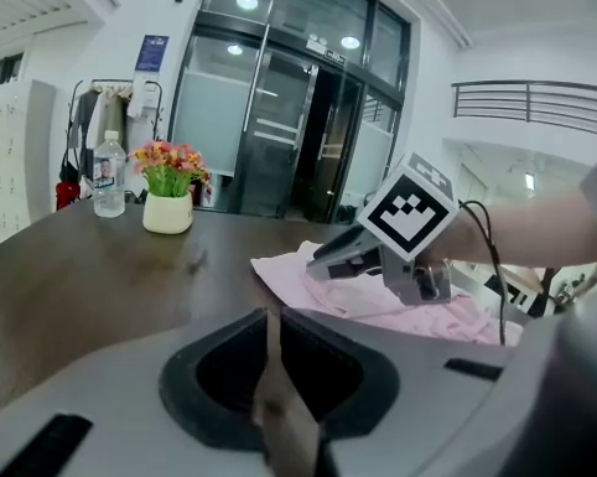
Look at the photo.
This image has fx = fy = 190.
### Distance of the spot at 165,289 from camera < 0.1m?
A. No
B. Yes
A. No

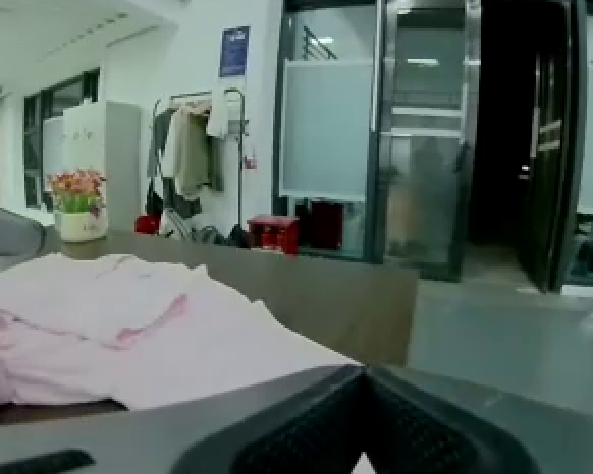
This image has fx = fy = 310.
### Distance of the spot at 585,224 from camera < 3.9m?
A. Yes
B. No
A. Yes

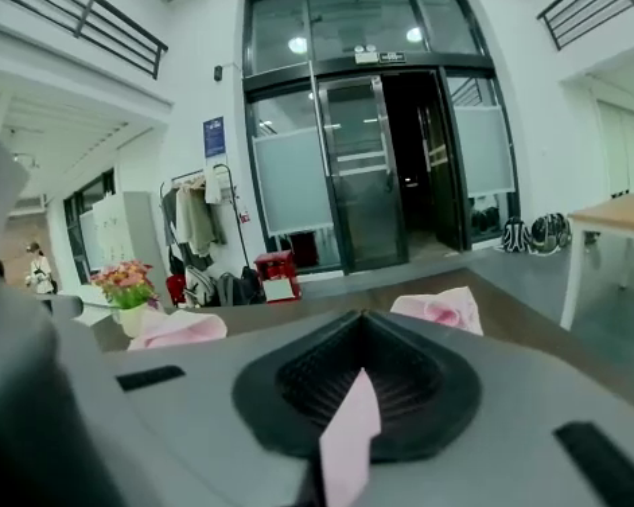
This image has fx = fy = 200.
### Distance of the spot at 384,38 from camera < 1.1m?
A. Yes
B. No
B. No

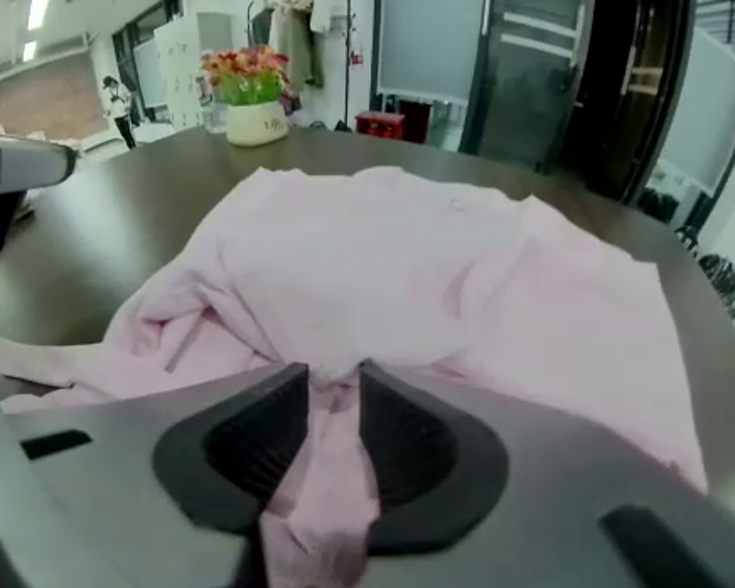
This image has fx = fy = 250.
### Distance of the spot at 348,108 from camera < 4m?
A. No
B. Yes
B. Yes

